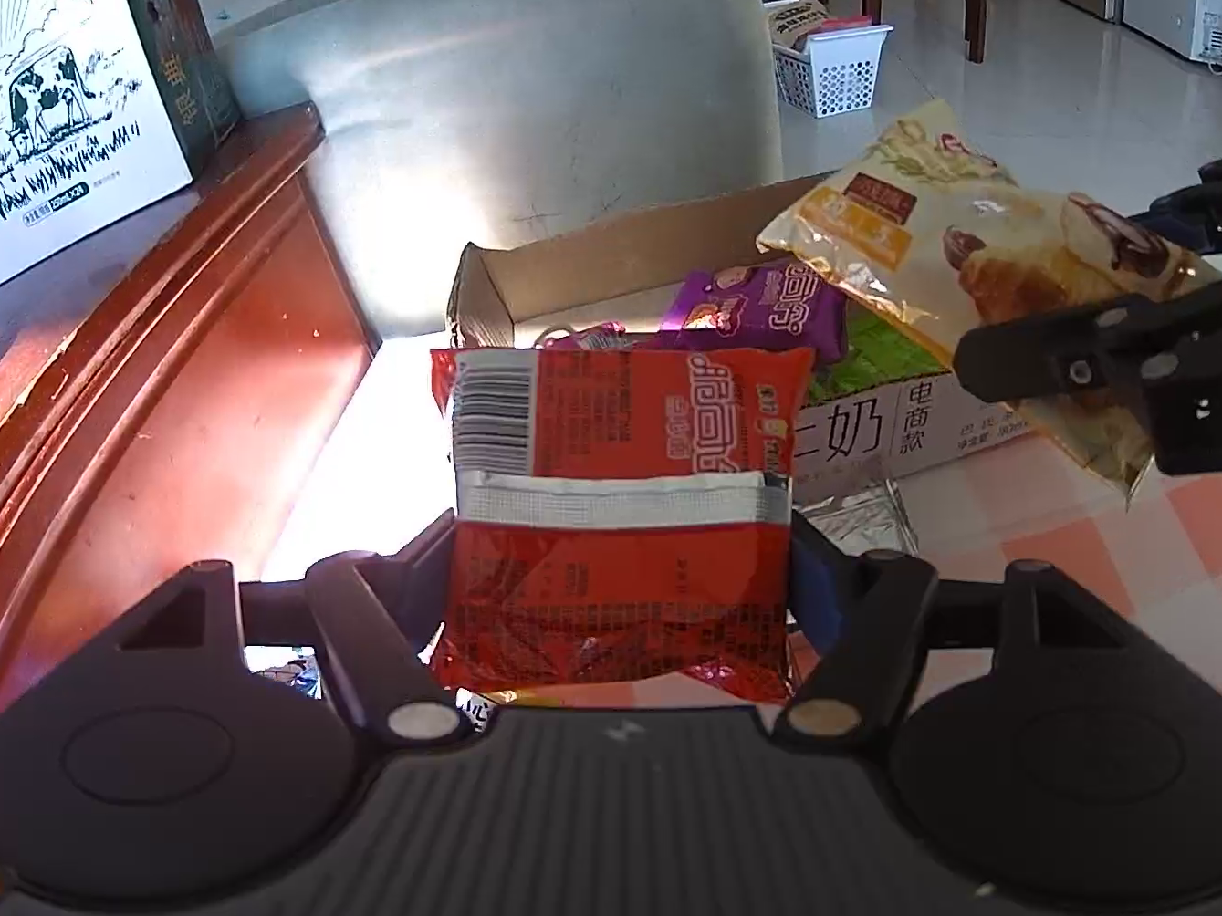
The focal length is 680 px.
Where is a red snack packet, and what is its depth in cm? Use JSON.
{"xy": [588, 569], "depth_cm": 12.3}
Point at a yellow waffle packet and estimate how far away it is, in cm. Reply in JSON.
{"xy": [928, 232], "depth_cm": 15.3}
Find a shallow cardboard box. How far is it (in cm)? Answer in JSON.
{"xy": [619, 269], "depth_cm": 42.9}
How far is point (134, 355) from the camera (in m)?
0.250
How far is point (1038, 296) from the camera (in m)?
0.136
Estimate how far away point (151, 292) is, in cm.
25.0
